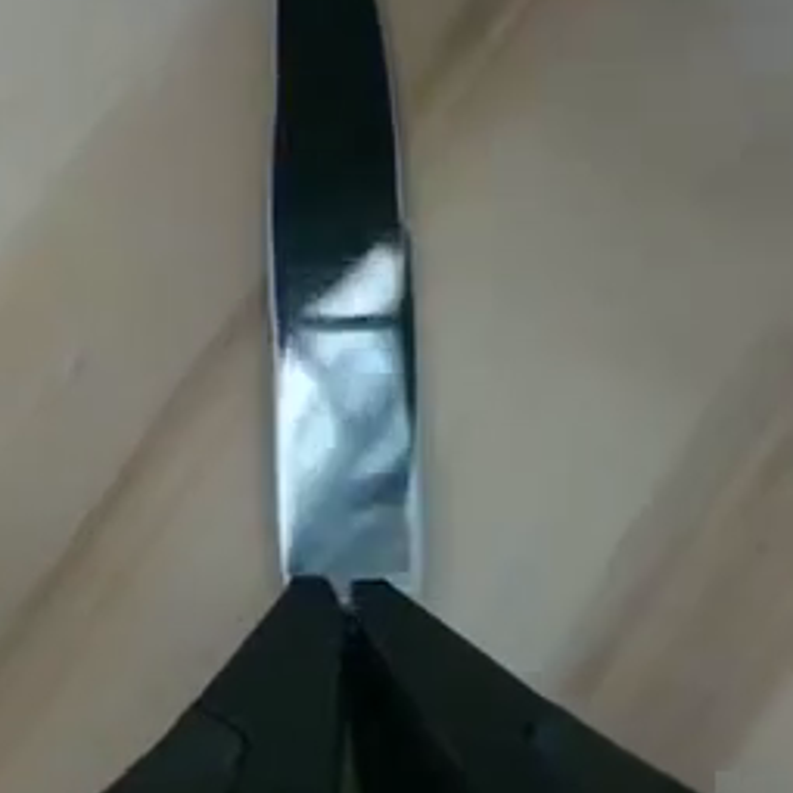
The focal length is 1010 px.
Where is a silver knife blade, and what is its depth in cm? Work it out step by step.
Position in the image: (334, 343)
Endpoints: (269, 232), (403, 228)
Apparent size = sqrt((403 - 269)^2 + (232 - 228)^2) = 134 px
Physical size ≈ 1.7 cm
Distance from the camera = focal length * physical size / apparent size = 1010 * 1.7 / 134 = 12.8 cm
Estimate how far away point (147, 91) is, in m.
0.137
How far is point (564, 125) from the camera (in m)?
0.140
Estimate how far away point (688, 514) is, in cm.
12.7
